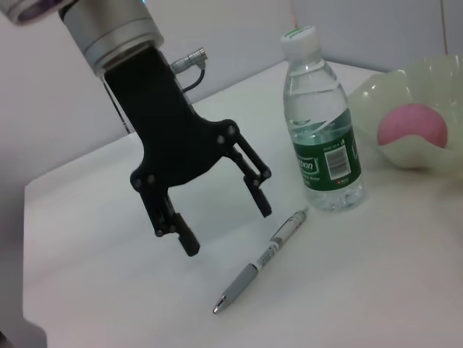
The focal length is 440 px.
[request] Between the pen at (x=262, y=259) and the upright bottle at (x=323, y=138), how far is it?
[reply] It's about 0.126 m.
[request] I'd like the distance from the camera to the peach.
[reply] 0.445 m, roughly.
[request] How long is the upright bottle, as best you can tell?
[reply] Around 0.181 m long.
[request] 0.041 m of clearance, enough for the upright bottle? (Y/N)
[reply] N
